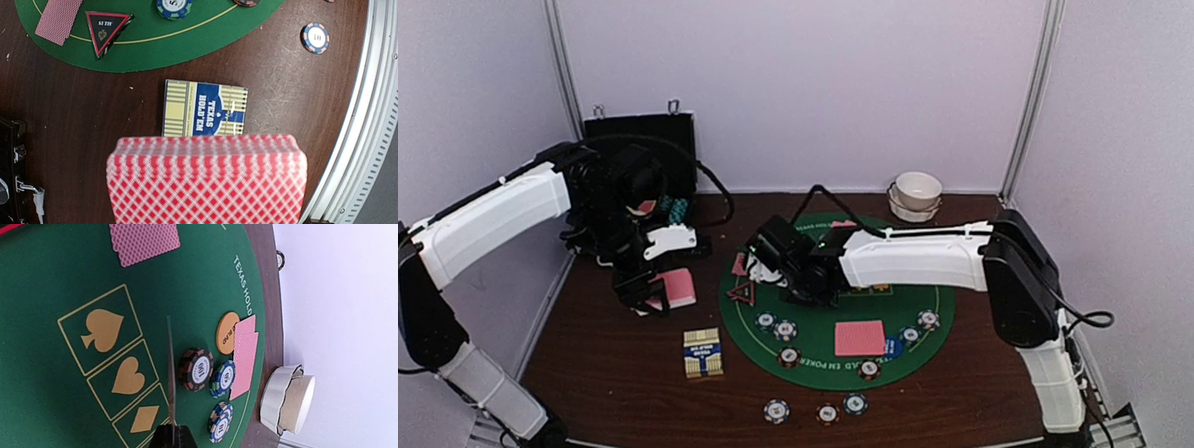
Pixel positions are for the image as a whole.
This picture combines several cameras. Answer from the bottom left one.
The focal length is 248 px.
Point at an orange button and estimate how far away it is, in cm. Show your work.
Location: (226, 332)
Edges: (222, 353), (231, 311)
Apparent size = √((231 - 222)² + (353 - 311)²) = 43 px
Real size ≈ 4.8 cm
Distance from the camera = focal length · real size / apparent size = 248 · 4.8 / 43 = 27.7 cm
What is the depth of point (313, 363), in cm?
45.8
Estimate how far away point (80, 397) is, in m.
0.151
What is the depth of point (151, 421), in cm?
20.1
